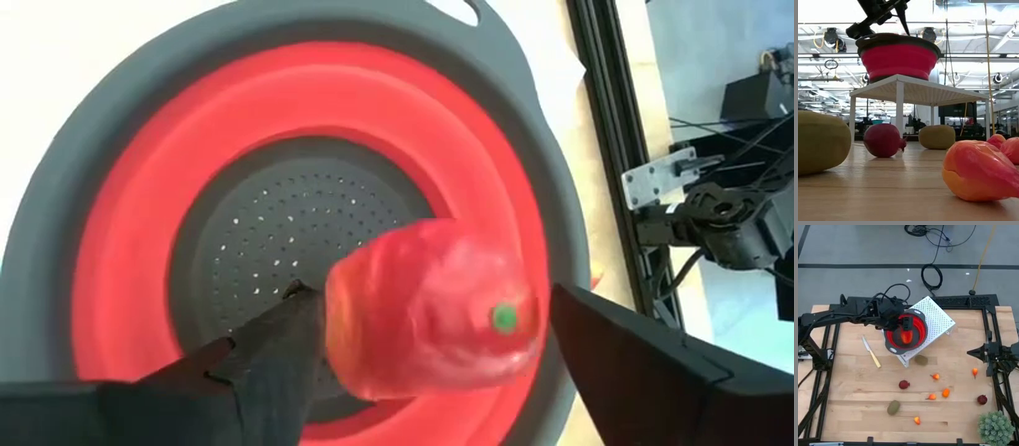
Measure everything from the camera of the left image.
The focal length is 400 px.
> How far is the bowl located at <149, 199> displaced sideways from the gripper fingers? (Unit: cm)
left 8.9
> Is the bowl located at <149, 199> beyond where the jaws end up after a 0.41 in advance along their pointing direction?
Yes
